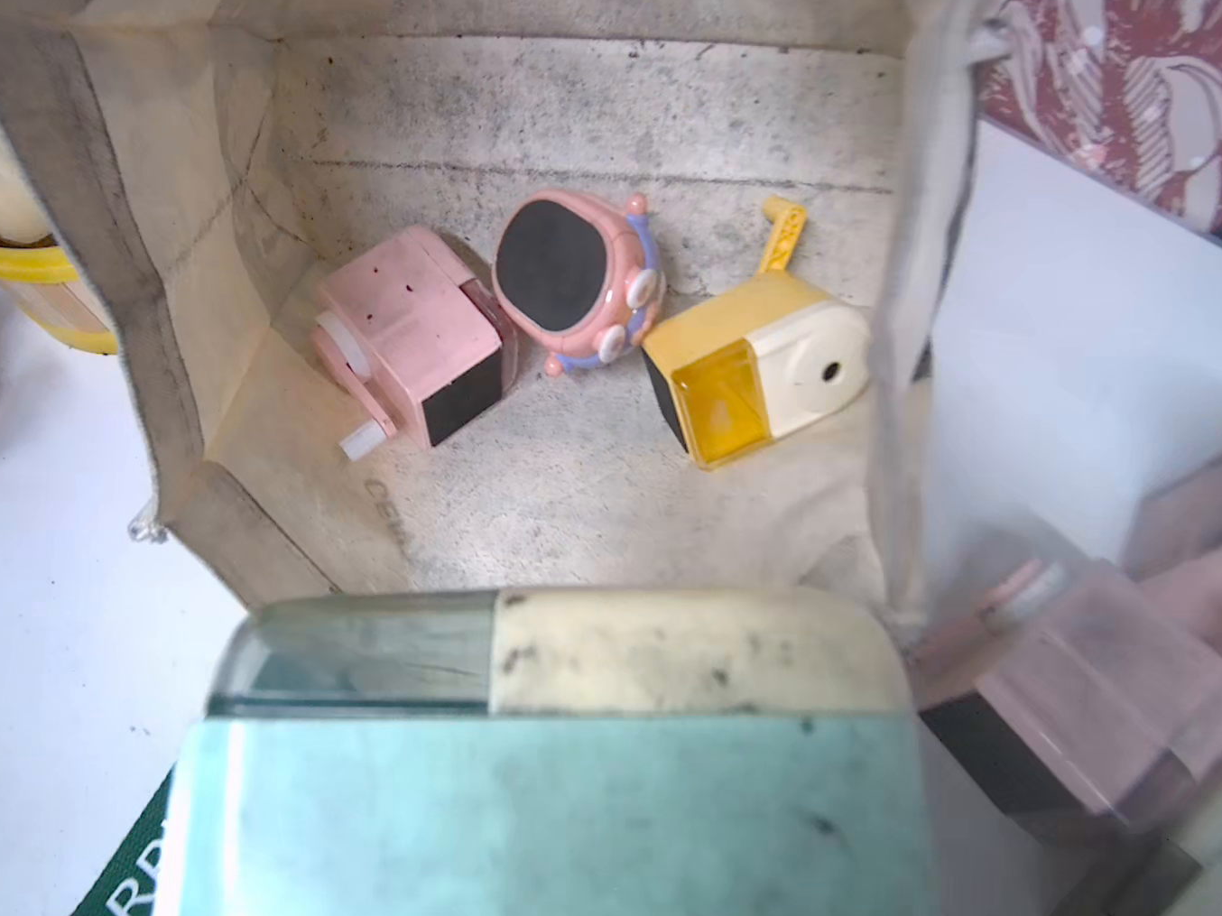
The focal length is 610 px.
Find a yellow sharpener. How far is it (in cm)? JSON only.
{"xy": [755, 362], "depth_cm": 24.9}
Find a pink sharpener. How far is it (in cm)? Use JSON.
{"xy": [418, 336], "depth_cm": 26.8}
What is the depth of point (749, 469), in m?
0.261
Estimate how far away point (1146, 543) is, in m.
0.267
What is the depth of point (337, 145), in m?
0.316
